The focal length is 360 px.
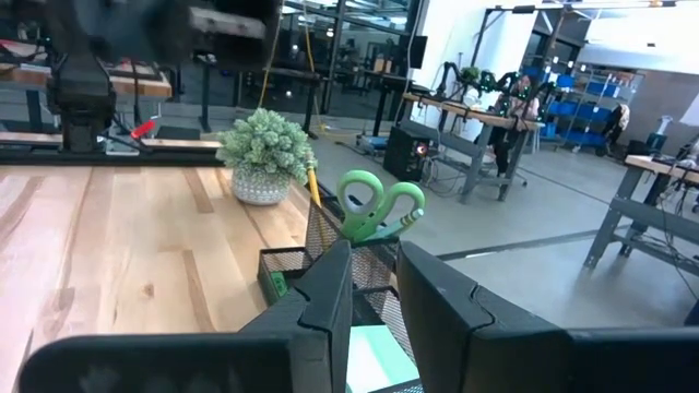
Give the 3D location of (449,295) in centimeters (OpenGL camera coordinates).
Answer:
(2.0, -2.1, -7.2)

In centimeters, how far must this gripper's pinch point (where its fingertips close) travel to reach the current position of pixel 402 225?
20.8

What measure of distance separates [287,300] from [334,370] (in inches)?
0.60

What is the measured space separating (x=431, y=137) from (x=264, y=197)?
315.0 centimetres

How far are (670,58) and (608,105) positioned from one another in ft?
2.72

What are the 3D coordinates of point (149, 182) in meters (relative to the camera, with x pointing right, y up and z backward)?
(-0.326, 0.018, -0.576)

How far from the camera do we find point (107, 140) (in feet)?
2.08

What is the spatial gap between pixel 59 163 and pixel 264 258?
0.43 meters

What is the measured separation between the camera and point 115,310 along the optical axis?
0.32 metres

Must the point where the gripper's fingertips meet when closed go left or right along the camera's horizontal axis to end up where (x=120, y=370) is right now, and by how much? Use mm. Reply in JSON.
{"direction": "left", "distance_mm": 33}

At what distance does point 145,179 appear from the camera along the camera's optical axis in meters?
0.59

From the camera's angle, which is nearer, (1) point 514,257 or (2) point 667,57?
(1) point 514,257

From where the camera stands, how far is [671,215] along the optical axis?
7.534 ft

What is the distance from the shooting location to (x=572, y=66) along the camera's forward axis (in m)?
5.30

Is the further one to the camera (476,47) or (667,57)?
(667,57)

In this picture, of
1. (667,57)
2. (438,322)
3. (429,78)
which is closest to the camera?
(438,322)

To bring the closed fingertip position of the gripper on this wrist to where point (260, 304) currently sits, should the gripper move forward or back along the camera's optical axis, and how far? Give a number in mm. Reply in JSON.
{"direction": "forward", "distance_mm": 251}

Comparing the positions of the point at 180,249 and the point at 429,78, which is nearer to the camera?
the point at 180,249

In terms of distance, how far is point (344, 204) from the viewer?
0.32 metres

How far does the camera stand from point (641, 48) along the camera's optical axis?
4.82m

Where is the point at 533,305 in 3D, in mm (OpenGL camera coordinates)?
(1041, -629, -1987)

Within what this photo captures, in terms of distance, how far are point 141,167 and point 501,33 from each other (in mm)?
4387

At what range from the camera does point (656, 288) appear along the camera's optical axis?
2435mm

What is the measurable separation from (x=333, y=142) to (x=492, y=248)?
2.62m

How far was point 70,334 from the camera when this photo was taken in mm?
284

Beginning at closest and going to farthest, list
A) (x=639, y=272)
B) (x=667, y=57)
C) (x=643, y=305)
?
(x=643, y=305), (x=639, y=272), (x=667, y=57)

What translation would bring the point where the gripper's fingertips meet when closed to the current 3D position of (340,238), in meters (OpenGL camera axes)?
(-0.019, -0.023, -0.222)
